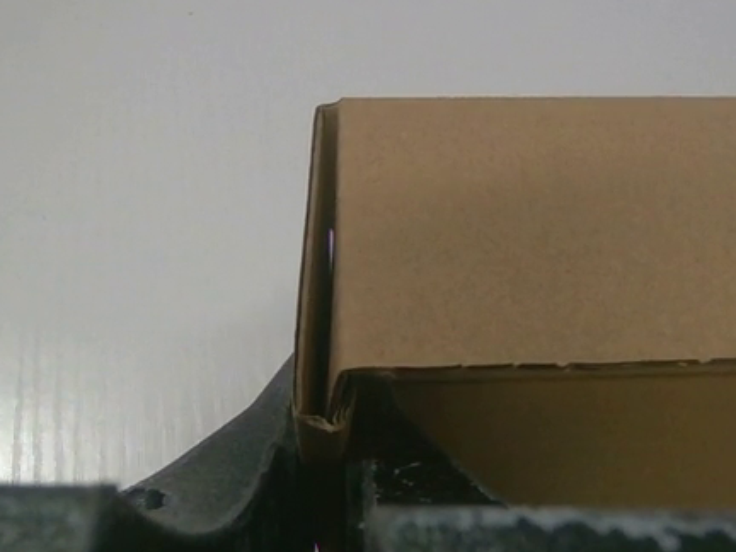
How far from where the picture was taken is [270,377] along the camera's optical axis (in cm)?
18.4

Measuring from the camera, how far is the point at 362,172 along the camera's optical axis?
10.0cm

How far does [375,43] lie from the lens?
25.3 centimetres

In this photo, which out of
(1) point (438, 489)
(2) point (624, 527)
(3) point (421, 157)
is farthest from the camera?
(3) point (421, 157)

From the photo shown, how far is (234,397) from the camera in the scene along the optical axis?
0.18 metres

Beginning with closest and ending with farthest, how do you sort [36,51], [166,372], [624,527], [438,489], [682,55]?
1. [624,527]
2. [438,489]
3. [166,372]
4. [36,51]
5. [682,55]

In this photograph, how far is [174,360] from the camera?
18.4 centimetres

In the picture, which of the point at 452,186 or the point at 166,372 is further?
the point at 166,372

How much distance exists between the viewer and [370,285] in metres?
0.09

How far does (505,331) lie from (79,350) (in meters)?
0.13

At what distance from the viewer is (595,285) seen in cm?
9.0

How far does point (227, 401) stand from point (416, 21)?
6.13 inches

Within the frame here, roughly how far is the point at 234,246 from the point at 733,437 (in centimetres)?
13.4

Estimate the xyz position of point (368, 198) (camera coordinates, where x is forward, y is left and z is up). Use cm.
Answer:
(9.7, 0.0, 1.0)

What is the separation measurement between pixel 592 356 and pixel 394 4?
0.21 m

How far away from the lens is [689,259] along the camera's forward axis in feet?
0.30

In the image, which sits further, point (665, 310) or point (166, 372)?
point (166, 372)

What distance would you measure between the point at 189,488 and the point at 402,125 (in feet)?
0.18

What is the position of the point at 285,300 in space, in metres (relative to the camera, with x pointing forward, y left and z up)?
(0.196, 0.022, -0.007)

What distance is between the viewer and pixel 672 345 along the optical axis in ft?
0.28

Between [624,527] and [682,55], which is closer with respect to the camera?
[624,527]

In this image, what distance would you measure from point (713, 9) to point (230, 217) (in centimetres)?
20.6

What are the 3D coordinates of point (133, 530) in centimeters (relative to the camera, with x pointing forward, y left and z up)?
(3.5, 1.1, -1.2)
